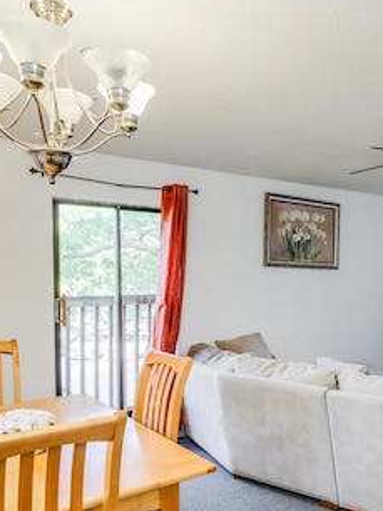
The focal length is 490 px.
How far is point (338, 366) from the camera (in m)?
2.980
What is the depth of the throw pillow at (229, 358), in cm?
358.0
